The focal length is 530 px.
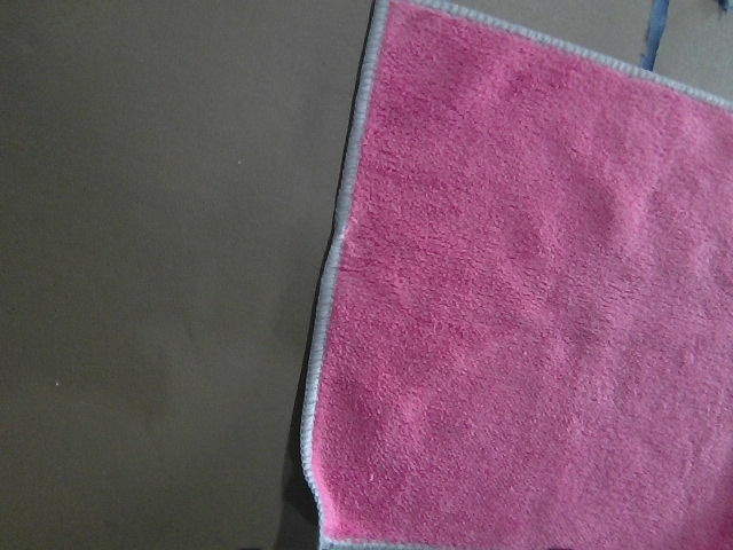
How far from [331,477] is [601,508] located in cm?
13.7

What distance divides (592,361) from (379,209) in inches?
5.01

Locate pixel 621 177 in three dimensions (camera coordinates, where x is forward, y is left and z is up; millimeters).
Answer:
(257, -123, 49)

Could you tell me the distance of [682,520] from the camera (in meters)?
0.27

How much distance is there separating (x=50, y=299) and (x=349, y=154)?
129 mm

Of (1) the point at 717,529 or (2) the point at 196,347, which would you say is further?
(1) the point at 717,529

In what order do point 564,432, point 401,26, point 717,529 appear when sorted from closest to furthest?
point 401,26 < point 564,432 < point 717,529

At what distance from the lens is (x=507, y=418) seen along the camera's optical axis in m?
0.24

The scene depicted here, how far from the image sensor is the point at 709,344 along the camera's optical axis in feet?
0.90

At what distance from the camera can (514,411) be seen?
246 mm

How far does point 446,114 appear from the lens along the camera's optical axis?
23.4 centimetres

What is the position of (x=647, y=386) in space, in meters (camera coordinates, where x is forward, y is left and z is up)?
(0.264, -0.139, -0.054)

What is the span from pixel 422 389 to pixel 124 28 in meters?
0.19

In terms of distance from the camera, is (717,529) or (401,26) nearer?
(401,26)

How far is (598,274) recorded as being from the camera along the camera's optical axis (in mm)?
255

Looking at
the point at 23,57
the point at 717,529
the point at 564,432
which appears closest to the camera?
the point at 23,57

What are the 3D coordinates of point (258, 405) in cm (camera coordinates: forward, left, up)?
(21.8, 4.5, -5.2)

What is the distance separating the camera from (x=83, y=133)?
20.1cm

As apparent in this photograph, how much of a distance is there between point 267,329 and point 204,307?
2.6cm

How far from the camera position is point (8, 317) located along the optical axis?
196mm

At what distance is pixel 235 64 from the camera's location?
0.21m

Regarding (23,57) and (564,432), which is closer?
(23,57)

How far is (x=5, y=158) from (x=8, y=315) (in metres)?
0.06
